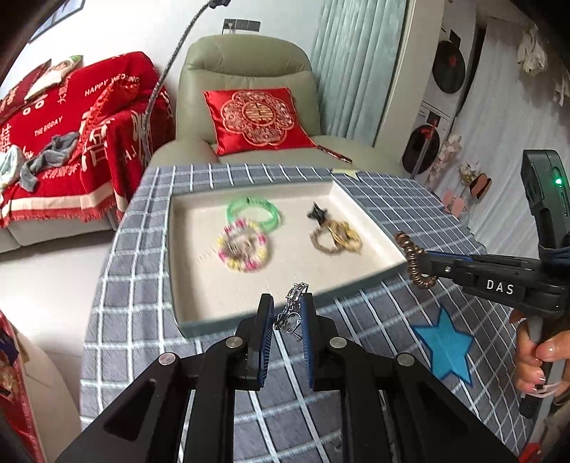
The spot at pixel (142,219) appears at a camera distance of 11.3 in.
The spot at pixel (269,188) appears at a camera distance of 14.0 in.
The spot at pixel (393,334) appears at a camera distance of 8.7 in.
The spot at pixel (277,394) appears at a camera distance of 6.4 in.
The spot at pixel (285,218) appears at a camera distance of 13.2 in.
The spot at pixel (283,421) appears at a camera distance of 5.6 in.
